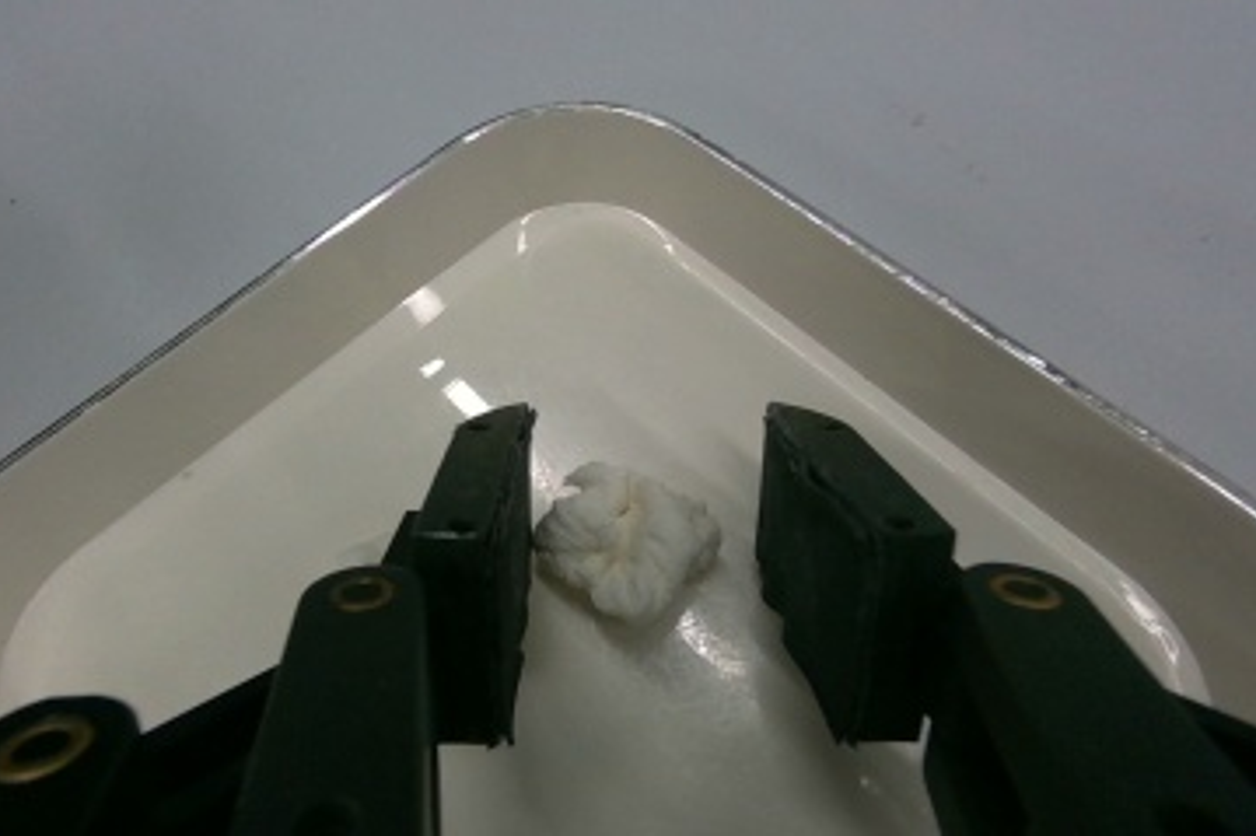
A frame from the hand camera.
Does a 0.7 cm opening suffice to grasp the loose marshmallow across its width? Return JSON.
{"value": false}
